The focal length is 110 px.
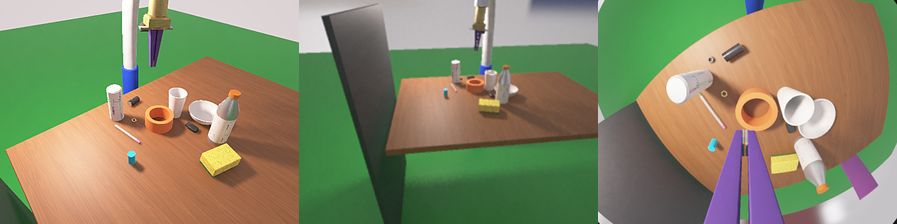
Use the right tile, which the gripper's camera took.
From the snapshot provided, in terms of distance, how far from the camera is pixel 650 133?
1.333 feet

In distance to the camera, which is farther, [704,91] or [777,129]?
[777,129]

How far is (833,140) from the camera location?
14.29 inches

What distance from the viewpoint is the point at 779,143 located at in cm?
37.2

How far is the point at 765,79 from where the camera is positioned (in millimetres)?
288

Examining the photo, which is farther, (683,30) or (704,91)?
(683,30)

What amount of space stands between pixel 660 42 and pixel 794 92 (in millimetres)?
1495

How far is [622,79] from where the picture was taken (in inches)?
41.43

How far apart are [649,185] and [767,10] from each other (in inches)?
29.16

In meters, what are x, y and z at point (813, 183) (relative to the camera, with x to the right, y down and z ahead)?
(0.166, 0.178, 0.216)

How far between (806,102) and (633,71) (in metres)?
2.03

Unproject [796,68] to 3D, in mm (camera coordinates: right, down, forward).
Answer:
(130, -116, 269)

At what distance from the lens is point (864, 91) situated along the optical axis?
27.1 centimetres

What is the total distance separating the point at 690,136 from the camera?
15.00 inches

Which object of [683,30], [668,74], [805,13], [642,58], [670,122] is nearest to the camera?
[805,13]

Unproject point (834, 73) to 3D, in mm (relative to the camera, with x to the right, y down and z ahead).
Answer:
(262, -114, 264)

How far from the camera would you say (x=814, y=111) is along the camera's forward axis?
0.31 m

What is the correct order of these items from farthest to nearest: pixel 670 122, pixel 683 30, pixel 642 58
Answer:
pixel 642 58 → pixel 683 30 → pixel 670 122

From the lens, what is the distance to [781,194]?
6.430 ft

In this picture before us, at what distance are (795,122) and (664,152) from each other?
596mm

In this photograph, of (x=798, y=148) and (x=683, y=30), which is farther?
(x=683, y=30)

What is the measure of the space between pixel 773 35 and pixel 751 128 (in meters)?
0.25

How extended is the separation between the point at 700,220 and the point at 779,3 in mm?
1763
